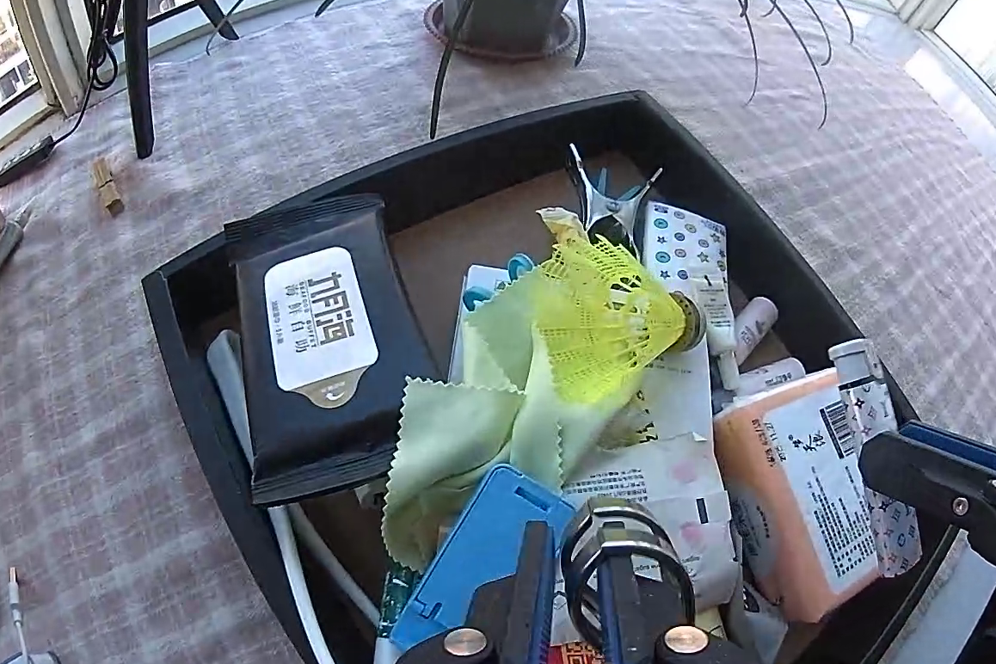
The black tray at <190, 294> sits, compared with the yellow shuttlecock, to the left in the photo.
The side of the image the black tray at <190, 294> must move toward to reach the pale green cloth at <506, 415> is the right.
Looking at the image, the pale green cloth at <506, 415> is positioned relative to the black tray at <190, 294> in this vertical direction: down.
